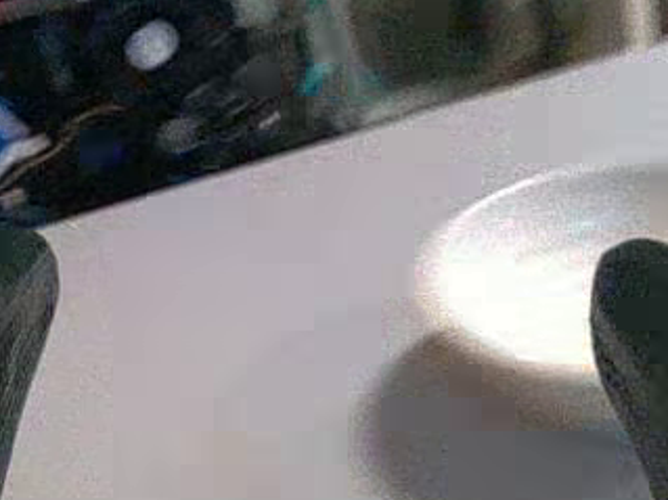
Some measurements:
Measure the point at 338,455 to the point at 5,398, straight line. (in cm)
Approx. 27.0 centimeters

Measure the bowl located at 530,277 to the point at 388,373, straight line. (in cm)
Approx. 7.4 centimeters

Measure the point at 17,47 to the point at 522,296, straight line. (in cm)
Approx. 73.6 centimeters

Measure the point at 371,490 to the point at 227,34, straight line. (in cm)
Approx. 74.4 centimeters

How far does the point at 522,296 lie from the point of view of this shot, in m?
Approx. 0.371 meters

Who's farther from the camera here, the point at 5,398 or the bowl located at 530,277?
The bowl located at 530,277

